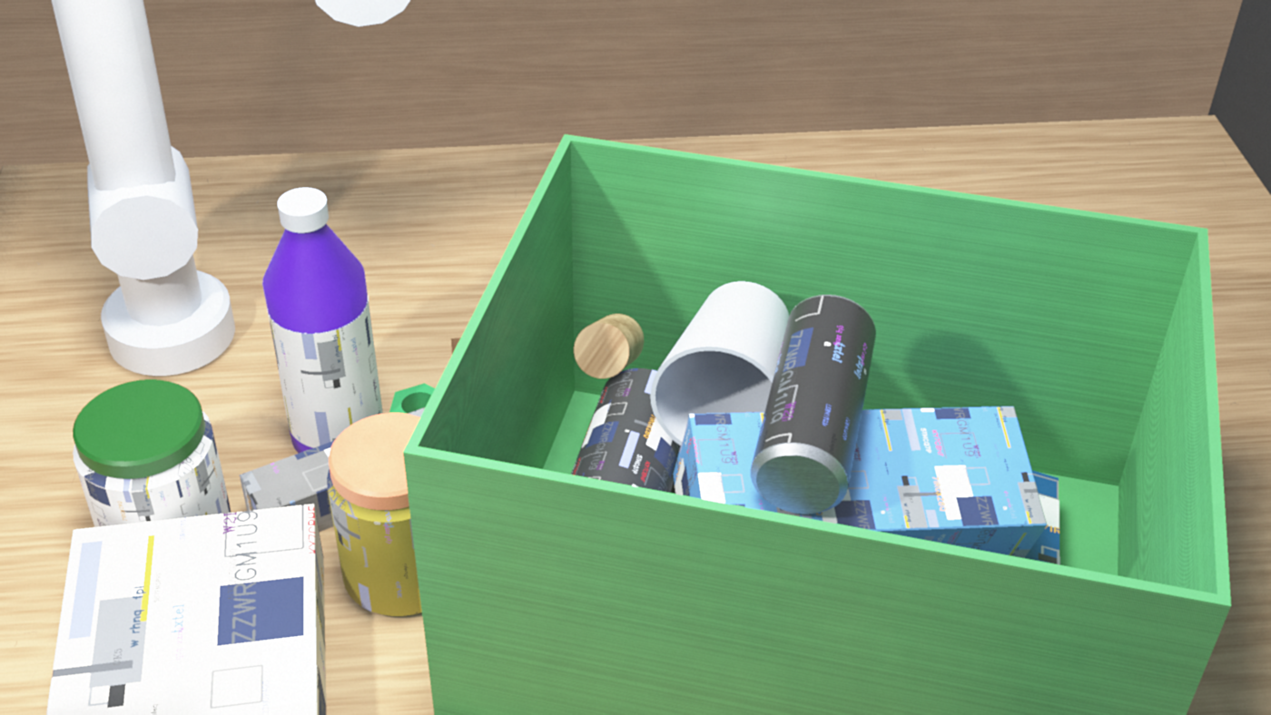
### Compute the depth of the cylinder @ <608, 346> in camera coordinates. In mm, please.
969 mm.

### What depth does the camera see the bottle @ <320, 325> at, in mm?
I'd estimate 993 mm.

### Tell me how far into the scene the jar @ <148, 455> sits, measured from the camera. In mm, please.
Depth: 939 mm.

### I'd like to know the distance between the jar @ <148, 455> and the bottle @ <320, 325>. In mm, please.
That's roughly 134 mm.

### Is it more than 2000 mm from the camera to the cup @ <720, 375>? (yes/no)
no

### hey which is further back, the spot at <440, 288> or the spot at <1007, 331>
The spot at <440, 288>, by depth.

